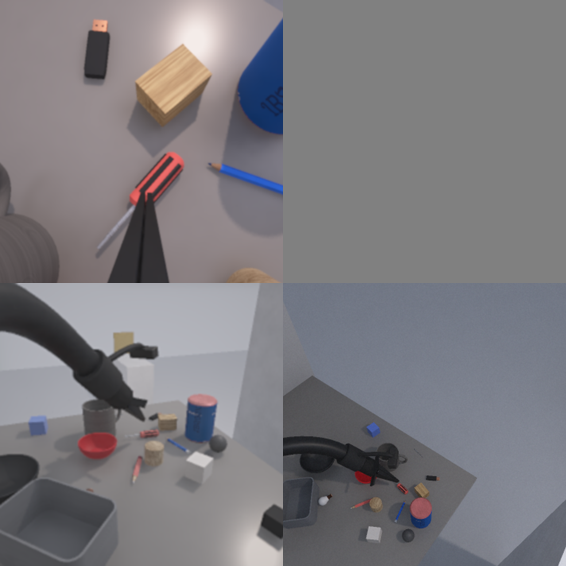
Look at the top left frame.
**side-to-side offset of the pencil from fingertips
Measure in centimetres.**
right by 9.0

**Give the straight-line distance between the screwdriver at 153,184 and the tool tip. Measure in centimetres. Leave out the unit.**
3.6

**quick check: the block at 172,84 left or right of the tool tip**
right

**How far does the arm still need to advance before the fingertips are even with the pencil? Measure in centimetres. Leave out the unit.**
4.5

**Advance the TCP 14 cm along its approach direction: would it remain short of the block at 172,84? Yes or no?**
no

